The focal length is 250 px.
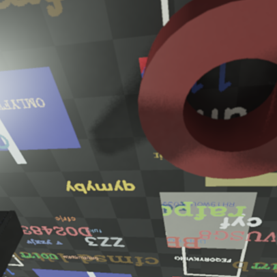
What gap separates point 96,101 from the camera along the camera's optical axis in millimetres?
100

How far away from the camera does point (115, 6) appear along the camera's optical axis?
78mm

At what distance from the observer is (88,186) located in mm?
135

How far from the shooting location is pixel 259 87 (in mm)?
88

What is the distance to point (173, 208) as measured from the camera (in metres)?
0.139

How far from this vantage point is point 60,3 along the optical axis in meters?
0.079

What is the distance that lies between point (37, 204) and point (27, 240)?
0.051 m

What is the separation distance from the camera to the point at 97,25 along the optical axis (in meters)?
0.082

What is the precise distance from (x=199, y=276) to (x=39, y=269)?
0.135 m

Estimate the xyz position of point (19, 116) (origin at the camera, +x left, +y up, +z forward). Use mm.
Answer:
(51, 10, 110)

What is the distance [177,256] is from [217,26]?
157 mm

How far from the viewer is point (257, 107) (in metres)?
0.093

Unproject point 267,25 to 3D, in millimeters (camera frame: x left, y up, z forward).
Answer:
(-30, 26, 58)

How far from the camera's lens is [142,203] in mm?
139

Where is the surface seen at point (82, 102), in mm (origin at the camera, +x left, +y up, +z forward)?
(22, 14, 102)
